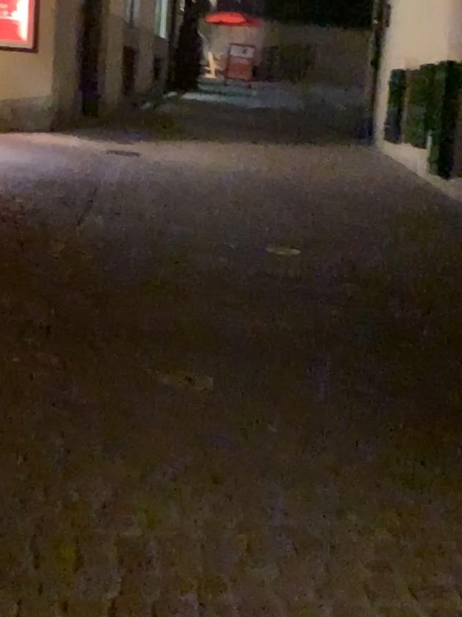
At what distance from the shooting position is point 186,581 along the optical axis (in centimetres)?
268

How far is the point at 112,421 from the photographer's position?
373 centimetres

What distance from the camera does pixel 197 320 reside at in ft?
16.2

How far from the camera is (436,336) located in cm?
489

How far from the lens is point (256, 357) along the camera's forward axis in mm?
4482

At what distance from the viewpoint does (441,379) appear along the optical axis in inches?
171

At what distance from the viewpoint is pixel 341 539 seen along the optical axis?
2.95 metres

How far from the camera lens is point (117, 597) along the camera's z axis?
8.48 feet

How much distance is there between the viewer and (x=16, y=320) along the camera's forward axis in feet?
15.7
